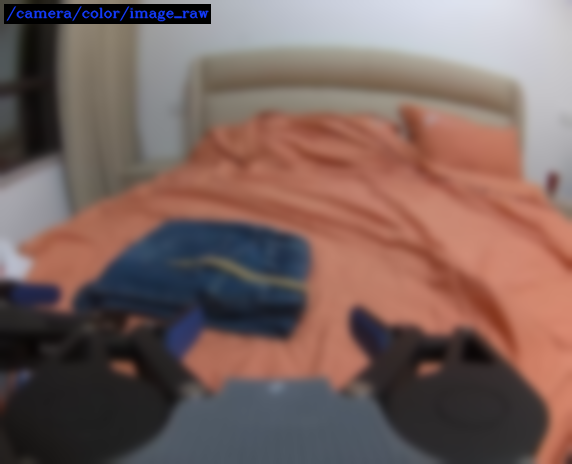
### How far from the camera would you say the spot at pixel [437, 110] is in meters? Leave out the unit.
1.192

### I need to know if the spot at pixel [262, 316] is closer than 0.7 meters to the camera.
yep

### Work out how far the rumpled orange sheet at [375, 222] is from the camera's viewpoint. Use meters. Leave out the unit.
0.595

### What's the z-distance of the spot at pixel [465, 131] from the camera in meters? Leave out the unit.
1.037

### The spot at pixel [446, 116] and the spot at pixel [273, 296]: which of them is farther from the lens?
spot at pixel [446, 116]

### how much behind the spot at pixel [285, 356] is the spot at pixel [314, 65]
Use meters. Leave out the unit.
0.955

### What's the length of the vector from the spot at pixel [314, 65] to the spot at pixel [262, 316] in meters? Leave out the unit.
1.335

